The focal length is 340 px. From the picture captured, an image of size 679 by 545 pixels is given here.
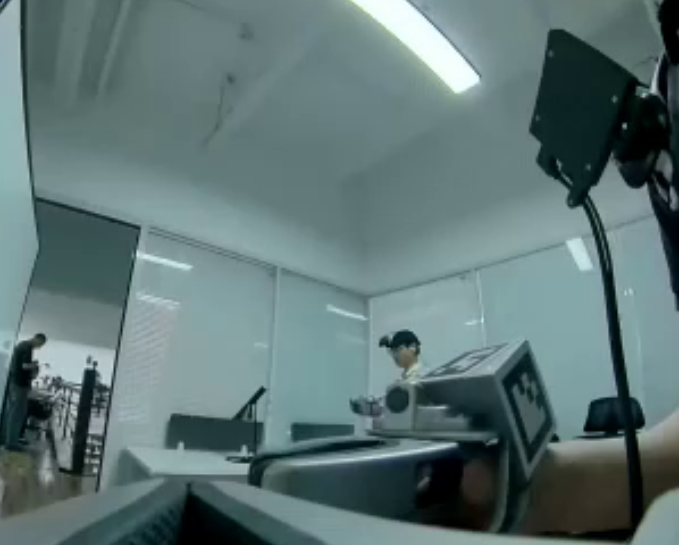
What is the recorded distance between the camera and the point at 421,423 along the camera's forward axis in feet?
0.69

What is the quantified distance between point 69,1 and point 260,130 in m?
1.90

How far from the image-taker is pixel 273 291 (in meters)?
2.89

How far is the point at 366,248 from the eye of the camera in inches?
152.57

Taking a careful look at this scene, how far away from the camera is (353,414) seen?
327.7cm

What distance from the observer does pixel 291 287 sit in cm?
305.5

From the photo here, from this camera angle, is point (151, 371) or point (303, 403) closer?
point (151, 371)

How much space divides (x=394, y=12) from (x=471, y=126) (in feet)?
6.63

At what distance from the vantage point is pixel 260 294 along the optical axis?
9.122 feet

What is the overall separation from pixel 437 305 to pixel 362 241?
3.530 ft

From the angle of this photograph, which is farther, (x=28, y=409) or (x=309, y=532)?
(x=28, y=409)

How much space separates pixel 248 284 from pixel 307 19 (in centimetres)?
196.0

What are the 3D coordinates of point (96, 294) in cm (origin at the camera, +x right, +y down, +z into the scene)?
(-197.4, 15.3, 233.8)

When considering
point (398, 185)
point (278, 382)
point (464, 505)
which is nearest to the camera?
point (464, 505)

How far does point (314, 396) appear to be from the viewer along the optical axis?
2.96 metres

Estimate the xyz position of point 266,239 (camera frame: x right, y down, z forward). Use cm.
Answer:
(-60.7, -29.1, 294.3)

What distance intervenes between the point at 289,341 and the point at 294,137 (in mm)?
1884

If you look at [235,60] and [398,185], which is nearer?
[235,60]

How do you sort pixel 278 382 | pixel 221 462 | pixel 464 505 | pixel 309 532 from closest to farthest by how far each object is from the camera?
pixel 309 532
pixel 464 505
pixel 221 462
pixel 278 382

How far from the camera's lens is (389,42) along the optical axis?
94.44 inches

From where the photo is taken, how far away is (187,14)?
6.031 feet

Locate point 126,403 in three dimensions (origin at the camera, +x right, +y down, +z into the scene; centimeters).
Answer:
(-130.4, 85.0, 178.0)

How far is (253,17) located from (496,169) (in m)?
2.32
